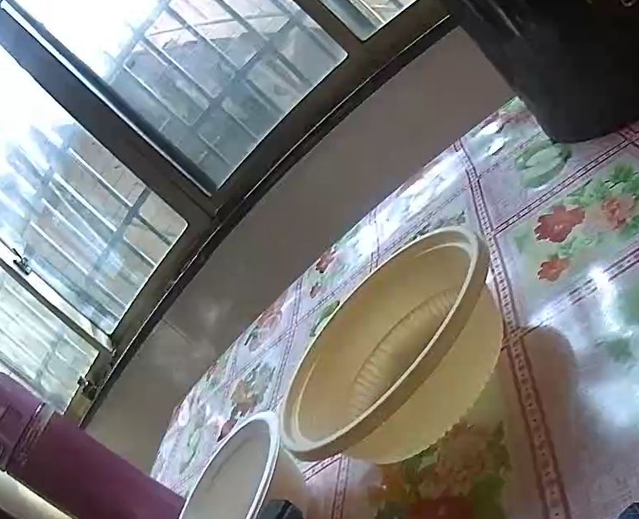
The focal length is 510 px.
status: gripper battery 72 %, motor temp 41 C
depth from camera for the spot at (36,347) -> 1.871 metres
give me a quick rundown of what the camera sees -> A tilted view of a flowery tablecloth by a barred window, with a big cream-yellow bowl, a smaller white container, a maroon cylindrical object at lower left and a dark container at upper right.
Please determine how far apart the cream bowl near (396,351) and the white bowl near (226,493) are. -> 0.152 metres
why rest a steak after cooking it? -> Resting lets the juices settle so less runs out when you cut it.
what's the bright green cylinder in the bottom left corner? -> It's maroon rather than green, and it looks like a flask or bottle.
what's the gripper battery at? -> The gripper battery is at 72 %.
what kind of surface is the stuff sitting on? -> a shiny floral tablecloth
